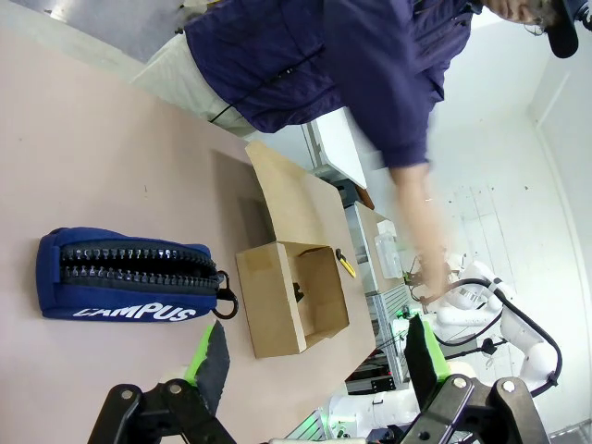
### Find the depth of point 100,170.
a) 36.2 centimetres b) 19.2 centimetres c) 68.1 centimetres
a

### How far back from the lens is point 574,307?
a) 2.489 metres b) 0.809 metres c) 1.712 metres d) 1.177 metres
a

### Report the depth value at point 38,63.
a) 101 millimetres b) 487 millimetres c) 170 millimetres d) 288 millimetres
d

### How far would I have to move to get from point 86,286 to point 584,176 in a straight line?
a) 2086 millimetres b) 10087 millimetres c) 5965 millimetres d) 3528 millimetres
d

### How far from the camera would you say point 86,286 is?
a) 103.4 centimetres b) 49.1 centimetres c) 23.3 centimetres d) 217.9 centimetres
c

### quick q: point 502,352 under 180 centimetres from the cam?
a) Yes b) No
b

